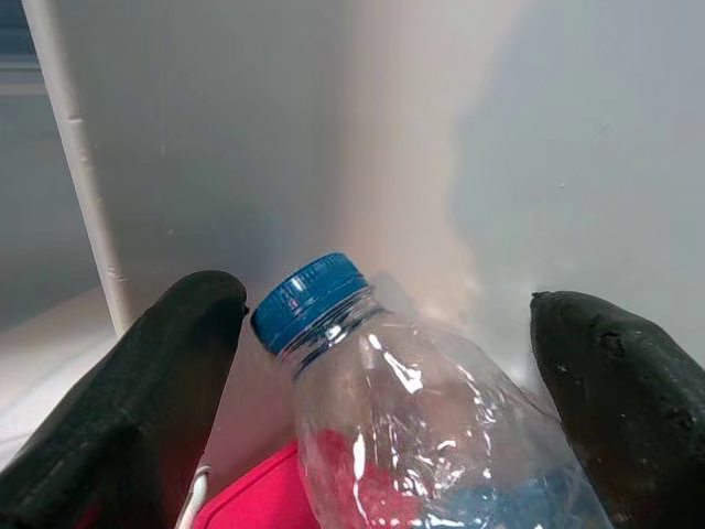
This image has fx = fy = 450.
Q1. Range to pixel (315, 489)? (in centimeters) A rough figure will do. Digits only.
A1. 9

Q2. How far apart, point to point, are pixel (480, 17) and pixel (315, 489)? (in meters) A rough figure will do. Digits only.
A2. 0.11

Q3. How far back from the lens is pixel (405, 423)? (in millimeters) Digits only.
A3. 88

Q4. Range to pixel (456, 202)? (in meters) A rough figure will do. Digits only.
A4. 0.11

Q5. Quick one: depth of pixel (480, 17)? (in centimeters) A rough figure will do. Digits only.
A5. 10

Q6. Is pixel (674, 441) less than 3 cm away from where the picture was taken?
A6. no

